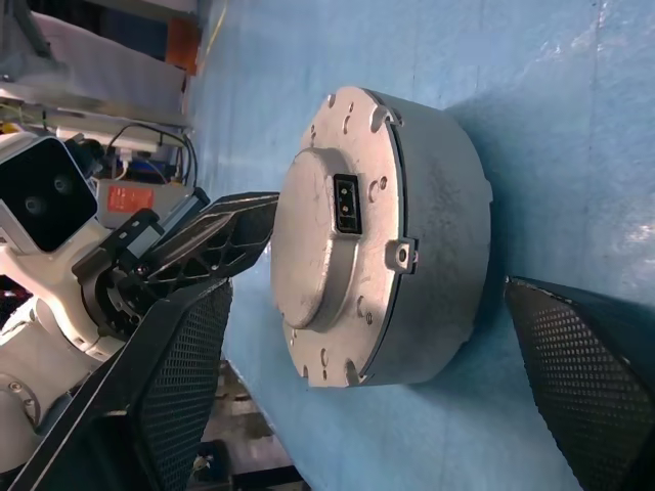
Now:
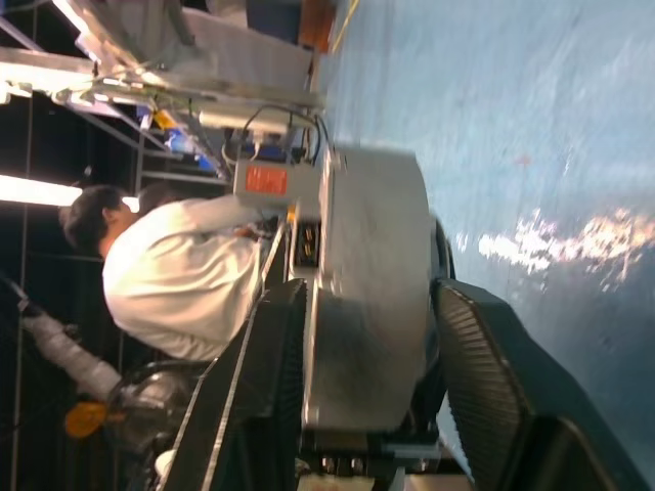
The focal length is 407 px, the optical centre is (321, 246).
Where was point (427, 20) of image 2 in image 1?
[261, 63]
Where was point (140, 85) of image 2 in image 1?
out of view
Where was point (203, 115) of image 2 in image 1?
[60, 130]
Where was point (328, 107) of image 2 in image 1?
[196, 128]
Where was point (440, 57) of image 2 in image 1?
[270, 97]
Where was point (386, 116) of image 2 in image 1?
[237, 142]
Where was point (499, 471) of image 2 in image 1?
on the gripper
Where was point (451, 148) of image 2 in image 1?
[276, 175]
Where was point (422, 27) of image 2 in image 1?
[259, 68]
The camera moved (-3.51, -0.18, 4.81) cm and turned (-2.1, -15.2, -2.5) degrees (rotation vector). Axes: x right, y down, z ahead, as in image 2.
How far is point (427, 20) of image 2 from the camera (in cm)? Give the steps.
Same point in image 1: (261, 63)
Lens distortion: small
Without the rotation = (261, 63) rotated by (2.1, 15.2, 2.5) degrees = (378, 45)
Disparity in x = 378 - 427 = -49 px
Pixels from centre = 378 - 321 = 57 px
Depth = (focal length × move right - pixels from centre × move ahead) / disparity = (407 × (-3.51) - 57 × 4.81) / (-49) = (-1428.57 - 274.17) / (-49) = -1702.74 / (-49) = 34.7 cm
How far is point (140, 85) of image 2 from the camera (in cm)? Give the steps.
Same point in image 1: out of view, so can't triangulate
Depth by eye ≈ 82.8 cm
